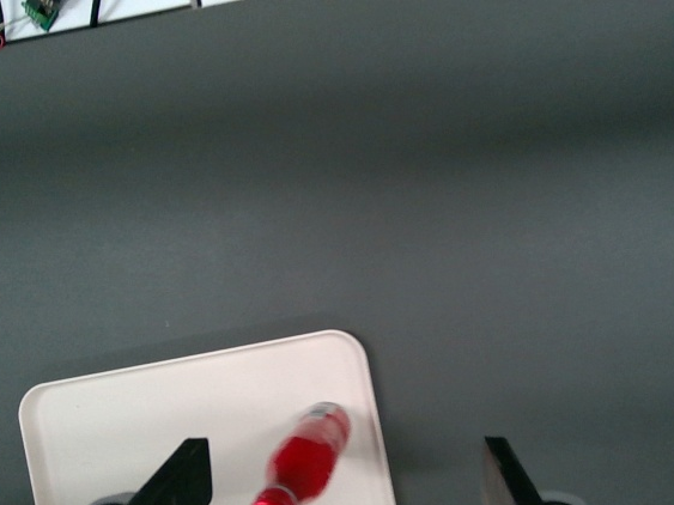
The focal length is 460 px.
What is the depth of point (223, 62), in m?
0.45
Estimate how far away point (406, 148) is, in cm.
44.0
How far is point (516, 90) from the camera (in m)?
0.43
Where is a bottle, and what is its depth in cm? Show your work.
Pixel: (299, 467)
Edge pixels: (274, 451), (321, 490)
Size in the image = √((321 − 274)² + (490 − 451)²) = 61 px
Real size ≈ 4.4 cm
Distance from the camera = focal length × real size ÷ size in the image = 460 × 4.4 ÷ 61 = 33.2 cm
